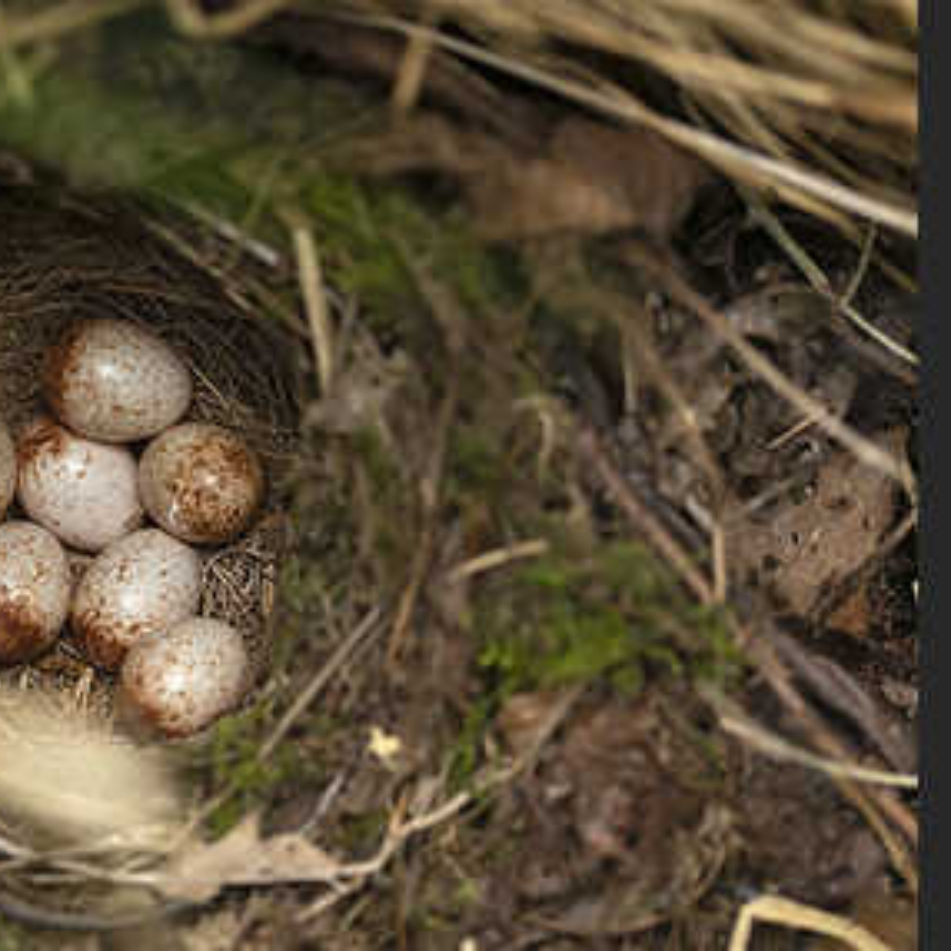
[request] Of the spot at (520, 676) and the clutch of eggs at (94, 520), which one is farther from the camera? Answer in JSON.
[reply] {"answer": "clutch of eggs at (94, 520)"}
[request] How far away does the speckled egg at (114, 380) sit from the point where this was shot? [cm] Answer in JSON.
[reply] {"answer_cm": 23.9}
[request] Can you tell me whether the spot at (187, 507) or the spot at (407, 221) is closer to the camera? Answer in JSON.
[reply] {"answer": "spot at (407, 221)"}
